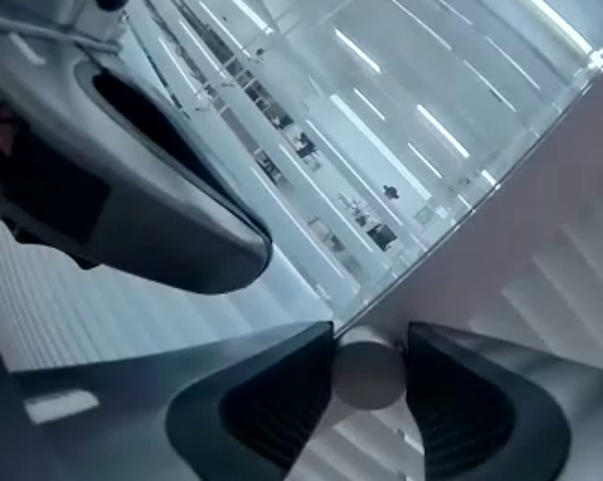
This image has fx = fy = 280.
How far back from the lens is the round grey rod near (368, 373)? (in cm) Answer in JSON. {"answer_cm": 10.3}
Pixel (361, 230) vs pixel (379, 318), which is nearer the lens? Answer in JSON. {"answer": "pixel (379, 318)"}
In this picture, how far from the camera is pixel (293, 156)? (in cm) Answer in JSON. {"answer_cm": 14.8}
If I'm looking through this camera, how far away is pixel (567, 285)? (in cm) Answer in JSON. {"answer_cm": 10.7}
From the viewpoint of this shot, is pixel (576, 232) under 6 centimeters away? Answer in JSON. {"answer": false}
